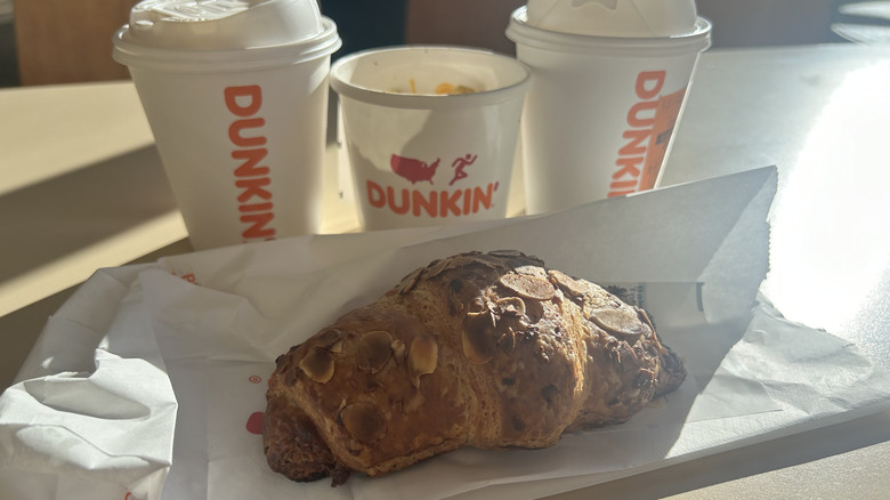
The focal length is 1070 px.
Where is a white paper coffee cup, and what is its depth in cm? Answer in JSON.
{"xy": [600, 110], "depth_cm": 47.7}
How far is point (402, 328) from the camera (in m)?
0.382
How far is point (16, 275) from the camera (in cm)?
46.7
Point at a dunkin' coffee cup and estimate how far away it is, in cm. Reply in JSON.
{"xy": [429, 132], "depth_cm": 45.0}
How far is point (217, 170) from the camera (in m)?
0.457
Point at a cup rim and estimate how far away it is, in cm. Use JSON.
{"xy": [226, 55], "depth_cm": 43.0}
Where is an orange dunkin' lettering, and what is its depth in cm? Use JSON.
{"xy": [251, 162], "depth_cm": 45.7}
